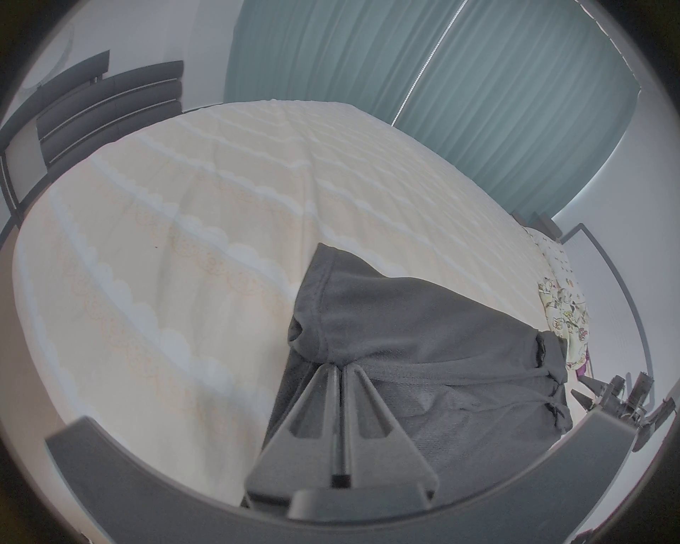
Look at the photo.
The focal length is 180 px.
Question: which one closer to camera, the spot at (x=242, y=384) or the spot at (x=459, y=249)? Answer in a sentence.
Answer: Between the spot at (x=242, y=384) and the spot at (x=459, y=249), the one that comes first in depth is the spot at (x=242, y=384).

Question: How far from the camera would you say the spot at (x=264, y=157) is? Roughly is fine. Answer in a sentence.
Answer: From the look of it, the spot at (x=264, y=157) is 217 mm from the camera.

Question: Give me the range from the camera to the spot at (x=291, y=147). Roughly is fine. Answer in a sentence.
Answer: Looking through the camera, the spot at (x=291, y=147) is about 249 mm away.

Question: Is it the spot at (x=389, y=108) or the spot at (x=389, y=181) that's closer to the camera? Answer in a sentence.
Answer: Of the spot at (x=389, y=108) and the spot at (x=389, y=181), nearest the camera position is the spot at (x=389, y=181).

Question: Depth estimate for the spot at (x=409, y=321), please. Roughly is fine. Answer in a sentence.
Answer: Seen from the camera, the spot at (x=409, y=321) lies at a depth of 143 mm.

Question: Please compute the straight-line distance between the spot at (x=459, y=249) and the spot at (x=389, y=108). Roughly is fine. Answer in a sentence.
Answer: distance from the spot at (x=459, y=249) to the spot at (x=389, y=108) is roughly 1415 mm

